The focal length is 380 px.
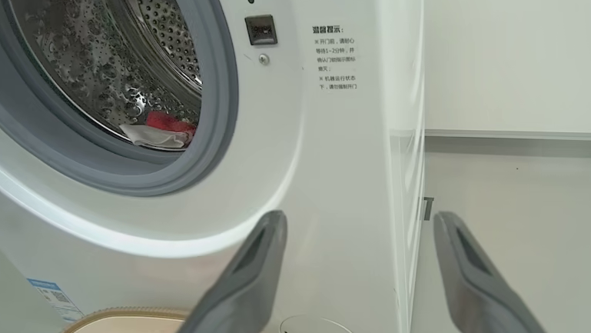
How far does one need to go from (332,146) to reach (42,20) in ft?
1.410

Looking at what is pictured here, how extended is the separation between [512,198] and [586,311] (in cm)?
28.2

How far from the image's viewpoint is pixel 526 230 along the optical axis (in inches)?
25.79

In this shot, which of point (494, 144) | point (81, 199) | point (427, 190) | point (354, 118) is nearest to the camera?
point (354, 118)

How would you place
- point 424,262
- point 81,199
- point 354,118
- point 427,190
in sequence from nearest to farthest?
point 354,118, point 81,199, point 424,262, point 427,190

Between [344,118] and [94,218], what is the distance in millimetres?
348

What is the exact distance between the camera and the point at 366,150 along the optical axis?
0.288 m

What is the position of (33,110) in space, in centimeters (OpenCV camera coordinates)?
(-28.1, -6.0, 44.4)

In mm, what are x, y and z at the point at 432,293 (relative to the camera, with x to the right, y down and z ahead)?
(217, 203, 575)

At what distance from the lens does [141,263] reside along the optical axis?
0.469 metres

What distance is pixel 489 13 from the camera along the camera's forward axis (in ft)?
2.270

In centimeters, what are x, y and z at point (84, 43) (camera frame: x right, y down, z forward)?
(-31.3, -18.3, 61.4)

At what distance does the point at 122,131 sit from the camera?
19.49 inches

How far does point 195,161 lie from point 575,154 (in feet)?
2.883

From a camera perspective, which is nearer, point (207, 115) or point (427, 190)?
point (207, 115)

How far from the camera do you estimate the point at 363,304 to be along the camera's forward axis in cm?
39.5

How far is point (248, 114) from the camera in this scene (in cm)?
32.6

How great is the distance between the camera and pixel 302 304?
0.424m

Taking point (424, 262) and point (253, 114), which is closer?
point (253, 114)

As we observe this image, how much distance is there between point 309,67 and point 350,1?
51mm

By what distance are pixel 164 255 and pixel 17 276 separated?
581 millimetres

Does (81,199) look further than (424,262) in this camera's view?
No

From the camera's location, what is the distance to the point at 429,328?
0.527 meters
